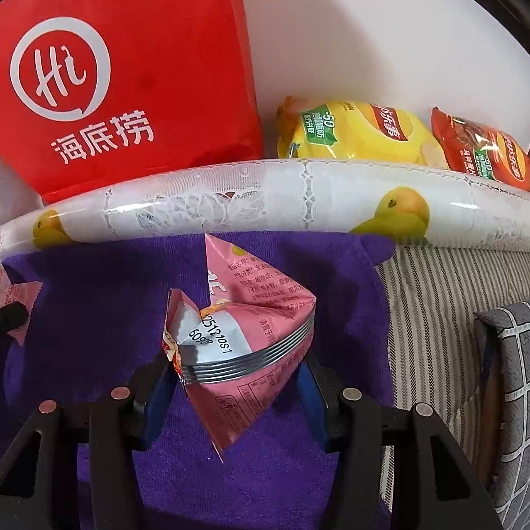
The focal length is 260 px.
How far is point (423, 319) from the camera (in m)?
0.145
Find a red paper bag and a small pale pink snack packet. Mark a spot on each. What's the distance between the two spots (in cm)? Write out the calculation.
Red paper bag: at (89, 93), depth ≈ 10.8 cm
Small pale pink snack packet: at (252, 333), depth ≈ 8.6 cm
Offset in the image plane ≈ 16.6 cm
Depth offset = 10.8 - 8.6 = 2.2 cm
Distance = √(offset in the image plane² + depth offset²) = √(16.6² + 2.2²) = 16.7 cm
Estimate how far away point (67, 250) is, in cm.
16.8
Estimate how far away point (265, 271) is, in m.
0.099
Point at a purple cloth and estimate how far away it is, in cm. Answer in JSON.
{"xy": [98, 312], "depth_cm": 17.6}
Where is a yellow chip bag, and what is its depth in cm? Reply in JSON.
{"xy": [345, 130], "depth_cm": 16.5}
